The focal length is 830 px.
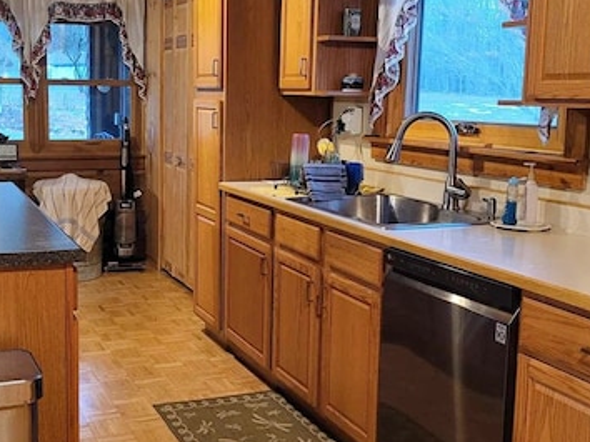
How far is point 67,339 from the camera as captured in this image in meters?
2.33

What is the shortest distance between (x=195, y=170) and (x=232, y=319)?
0.93 m

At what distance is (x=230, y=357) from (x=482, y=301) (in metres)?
2.08

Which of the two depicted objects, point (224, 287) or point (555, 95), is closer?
point (555, 95)

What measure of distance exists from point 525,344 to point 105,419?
1835 millimetres

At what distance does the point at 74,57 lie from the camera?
6.09m

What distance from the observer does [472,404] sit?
2420 mm

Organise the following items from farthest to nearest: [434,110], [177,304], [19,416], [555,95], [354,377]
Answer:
[177,304] > [434,110] > [354,377] > [555,95] > [19,416]

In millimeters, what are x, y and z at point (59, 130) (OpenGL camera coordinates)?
(-1766, 676, -6109)

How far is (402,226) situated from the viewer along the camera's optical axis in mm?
2956

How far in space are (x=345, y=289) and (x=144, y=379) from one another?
1.26 meters

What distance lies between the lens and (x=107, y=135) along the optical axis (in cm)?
632

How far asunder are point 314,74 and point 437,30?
58cm

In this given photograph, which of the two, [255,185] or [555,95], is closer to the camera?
[555,95]

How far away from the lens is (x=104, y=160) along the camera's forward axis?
6.24 meters

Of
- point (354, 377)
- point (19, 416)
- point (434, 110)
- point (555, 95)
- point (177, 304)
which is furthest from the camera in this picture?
point (177, 304)

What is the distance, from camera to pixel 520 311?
224 cm

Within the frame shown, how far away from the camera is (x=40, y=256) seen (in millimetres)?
2191

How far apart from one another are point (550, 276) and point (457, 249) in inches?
15.1

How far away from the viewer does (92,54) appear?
6157mm

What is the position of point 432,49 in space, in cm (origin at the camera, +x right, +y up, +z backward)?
(59, 74, -369)

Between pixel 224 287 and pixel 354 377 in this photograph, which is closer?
pixel 354 377

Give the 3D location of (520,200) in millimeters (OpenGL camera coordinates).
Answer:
(763, 68, -2940)
